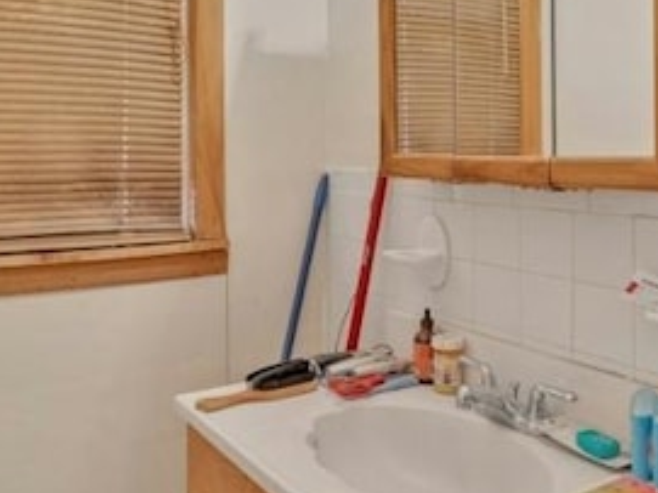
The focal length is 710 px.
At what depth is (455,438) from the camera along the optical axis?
4.32 feet

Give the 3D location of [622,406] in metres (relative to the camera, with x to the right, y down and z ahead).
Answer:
(0.47, 0.25, 1.16)

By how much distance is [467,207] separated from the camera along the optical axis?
1.43 metres

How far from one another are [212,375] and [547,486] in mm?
871

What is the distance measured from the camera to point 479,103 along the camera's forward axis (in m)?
1.33

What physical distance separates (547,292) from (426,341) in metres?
0.30

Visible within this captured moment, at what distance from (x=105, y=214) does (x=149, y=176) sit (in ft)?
0.42

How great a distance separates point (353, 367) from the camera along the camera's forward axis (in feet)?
4.95

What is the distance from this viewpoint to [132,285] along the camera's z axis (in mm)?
1619

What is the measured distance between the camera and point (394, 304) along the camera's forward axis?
1650mm

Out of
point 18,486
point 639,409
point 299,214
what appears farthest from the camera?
point 299,214

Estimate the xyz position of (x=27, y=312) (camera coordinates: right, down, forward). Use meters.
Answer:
(-0.62, 0.13, 1.51)

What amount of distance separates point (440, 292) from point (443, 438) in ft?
1.02

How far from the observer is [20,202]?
1.48 m

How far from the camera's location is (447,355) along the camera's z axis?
1.42 m

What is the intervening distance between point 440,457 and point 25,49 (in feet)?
3.74

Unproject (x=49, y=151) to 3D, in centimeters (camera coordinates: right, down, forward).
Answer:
(-58, -20, 149)

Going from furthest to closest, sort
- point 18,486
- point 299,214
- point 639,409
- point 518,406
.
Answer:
point 299,214
point 18,486
point 518,406
point 639,409

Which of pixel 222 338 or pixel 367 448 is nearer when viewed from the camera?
pixel 367 448

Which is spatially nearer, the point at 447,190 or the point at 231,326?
the point at 447,190

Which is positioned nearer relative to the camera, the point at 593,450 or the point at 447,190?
the point at 593,450

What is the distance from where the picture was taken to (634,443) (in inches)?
41.7

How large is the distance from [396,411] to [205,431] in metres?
0.35
